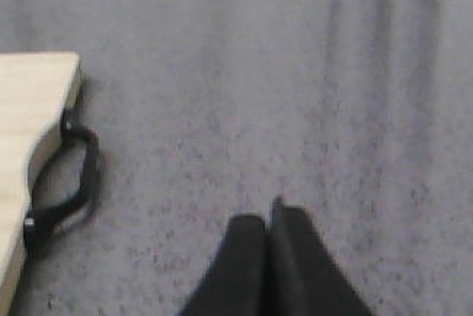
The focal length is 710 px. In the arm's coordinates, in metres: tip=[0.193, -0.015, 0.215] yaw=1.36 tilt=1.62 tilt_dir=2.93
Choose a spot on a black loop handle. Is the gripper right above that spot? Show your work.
Black loop handle: at (64, 181)
Going straight down, the gripper lands: below the image
Gap right in the image ≈ -0.101 m
Gap up in the image ≈ 0.206 m
Image right, in the arm's axes = (cos(yaw), sin(yaw)) = (cos(1.36), sin(1.36)) = (0.209, 0.978)
Image up, in the arm's axes = (-sin(yaw), cos(yaw)) = (-0.978, 0.209)
Move = gap right · image right + gap up · image up = -0.101 · (0.209, 0.978) + 0.206 · (-0.978, 0.209) = (-0.223, -0.056) m
Goal = tip + move = (0.193, -0.015) + (-0.223, -0.056) = (-0.030, -0.071) m
Distance to move = √((-0.223)² + (-0.056)²) = 0.230 m
Lined up (within 0.02 m)? 0.230 ≥ 0.02, so no
